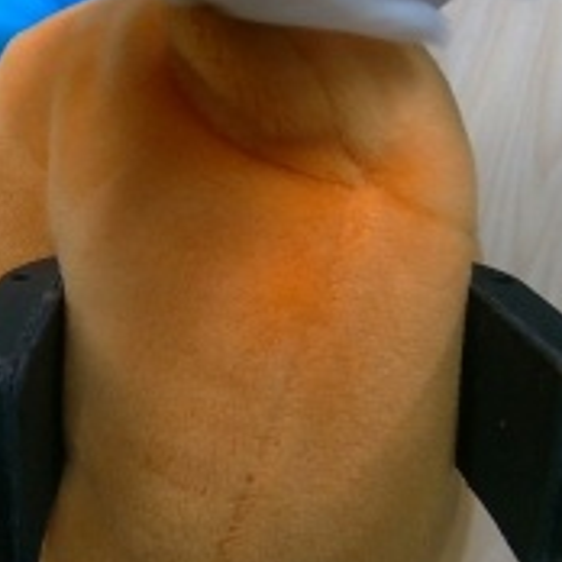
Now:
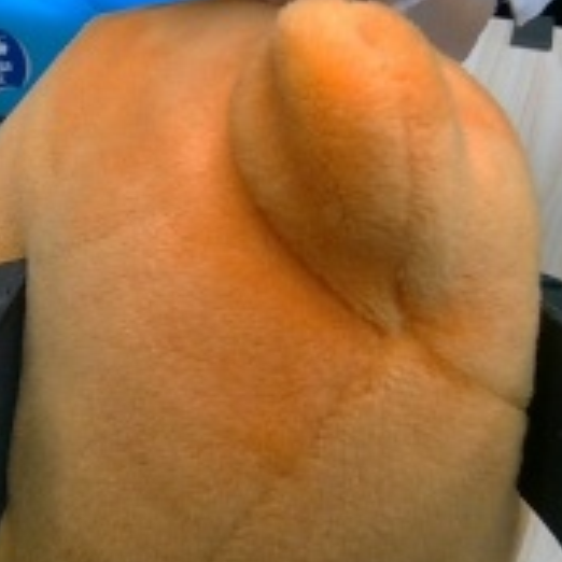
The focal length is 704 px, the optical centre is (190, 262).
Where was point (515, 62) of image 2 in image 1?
[525, 11]
